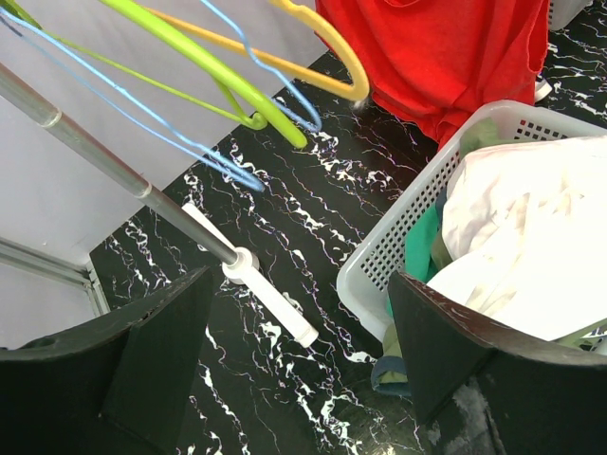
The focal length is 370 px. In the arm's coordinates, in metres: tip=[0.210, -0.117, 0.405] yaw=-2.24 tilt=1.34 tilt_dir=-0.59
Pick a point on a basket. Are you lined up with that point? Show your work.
Basket: at (363, 277)
Where the gripper would land if lowered straight down: (401, 373)
Error right in the picture ≈ -0.030 m
Error up in the picture ≈ 0.112 m
Picture right, in the arm's axes = (cos(yaw), sin(yaw)) = (cos(-2.24), sin(-2.24)) = (-0.620, -0.784)
Picture up, in the arm's axes = (-sin(yaw), cos(yaw)) = (0.784, -0.620)
Move = error right × picture right + error up × picture up = -0.030 × (-0.620, -0.784) + 0.112 × (0.784, -0.620) = (0.106, -0.046) m
New position = tip + move = (0.210, -0.117) + (0.106, -0.046) = (0.316, -0.163) m
Distance to move = √(0.106² + (-0.046)²) = 0.116 m
Lined up (within 0.02 m)? 0.116 ≥ 0.02, so no
